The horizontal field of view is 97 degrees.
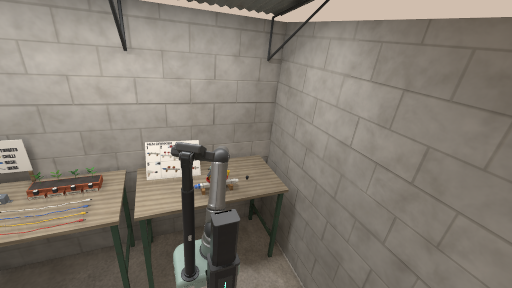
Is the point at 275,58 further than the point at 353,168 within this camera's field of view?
Yes

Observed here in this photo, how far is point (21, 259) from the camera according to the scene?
1.918 m

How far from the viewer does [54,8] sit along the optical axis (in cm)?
136.1

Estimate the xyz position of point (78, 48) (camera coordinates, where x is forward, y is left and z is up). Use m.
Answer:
(1.482, 1.152, 0.620)

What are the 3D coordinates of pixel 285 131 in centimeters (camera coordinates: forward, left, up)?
(210.6, -27.2, 11.5)

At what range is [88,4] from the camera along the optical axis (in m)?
1.411

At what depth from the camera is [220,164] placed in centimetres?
118.6

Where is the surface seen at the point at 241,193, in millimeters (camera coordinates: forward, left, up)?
(1792, 114, -389)

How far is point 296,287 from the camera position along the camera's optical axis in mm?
2018

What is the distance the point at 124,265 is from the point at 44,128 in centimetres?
111.2

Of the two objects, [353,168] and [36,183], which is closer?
[353,168]

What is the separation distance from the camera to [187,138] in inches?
80.12

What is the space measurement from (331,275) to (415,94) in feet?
4.461

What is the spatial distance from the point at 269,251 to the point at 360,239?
108.4cm

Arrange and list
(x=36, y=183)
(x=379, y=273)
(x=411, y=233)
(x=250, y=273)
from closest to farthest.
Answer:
(x=411, y=233) → (x=379, y=273) → (x=36, y=183) → (x=250, y=273)

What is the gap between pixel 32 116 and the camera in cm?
153.8

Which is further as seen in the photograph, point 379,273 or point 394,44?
point 379,273

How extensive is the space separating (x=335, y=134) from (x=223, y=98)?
3.306ft

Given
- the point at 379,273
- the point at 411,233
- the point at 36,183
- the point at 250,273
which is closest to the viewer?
the point at 411,233

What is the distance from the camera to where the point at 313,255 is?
186.0 cm

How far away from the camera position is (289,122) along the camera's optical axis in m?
2.030

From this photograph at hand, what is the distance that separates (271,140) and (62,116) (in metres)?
1.714

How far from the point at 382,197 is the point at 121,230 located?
2238mm
